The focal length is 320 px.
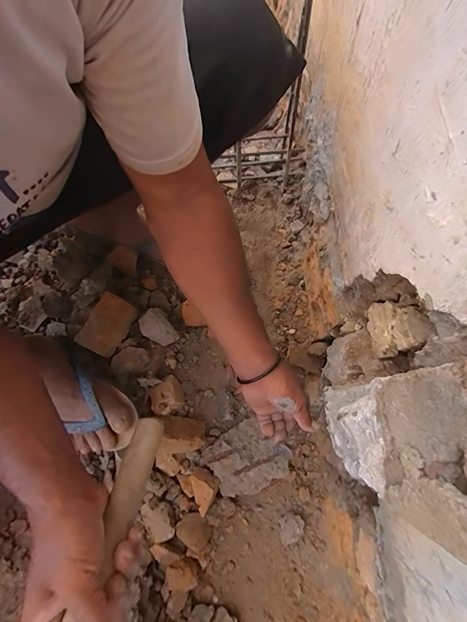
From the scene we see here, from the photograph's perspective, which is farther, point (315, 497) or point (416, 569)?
point (315, 497)

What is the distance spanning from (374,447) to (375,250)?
21.1 centimetres

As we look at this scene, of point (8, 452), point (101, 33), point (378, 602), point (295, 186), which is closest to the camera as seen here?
point (101, 33)

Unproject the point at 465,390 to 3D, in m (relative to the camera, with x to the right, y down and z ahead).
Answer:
(0.112, 0.039, 0.154)

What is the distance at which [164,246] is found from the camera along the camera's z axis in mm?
366

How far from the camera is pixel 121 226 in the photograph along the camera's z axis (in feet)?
2.039

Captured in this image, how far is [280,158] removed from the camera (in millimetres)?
758

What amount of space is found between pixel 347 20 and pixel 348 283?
1.055 feet

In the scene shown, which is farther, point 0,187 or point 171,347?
point 171,347

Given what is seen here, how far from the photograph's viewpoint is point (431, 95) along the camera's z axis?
23.5cm

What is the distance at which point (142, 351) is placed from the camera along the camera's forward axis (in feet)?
1.959

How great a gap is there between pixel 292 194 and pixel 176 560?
0.763 metres

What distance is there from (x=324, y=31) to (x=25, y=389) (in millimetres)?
626

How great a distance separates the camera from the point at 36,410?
1.072ft

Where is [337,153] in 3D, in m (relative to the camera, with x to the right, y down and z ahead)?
(0.153, -0.233, 0.469)

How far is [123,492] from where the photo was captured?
0.310m

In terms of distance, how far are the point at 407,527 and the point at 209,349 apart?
1.437ft

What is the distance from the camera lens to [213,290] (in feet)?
1.241

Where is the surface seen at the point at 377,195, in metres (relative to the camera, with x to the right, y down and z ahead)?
(0.155, -0.125, 0.343)

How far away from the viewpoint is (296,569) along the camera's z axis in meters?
0.573

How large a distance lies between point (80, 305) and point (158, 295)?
0.478 ft

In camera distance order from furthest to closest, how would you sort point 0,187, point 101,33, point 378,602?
1. point 378,602
2. point 0,187
3. point 101,33
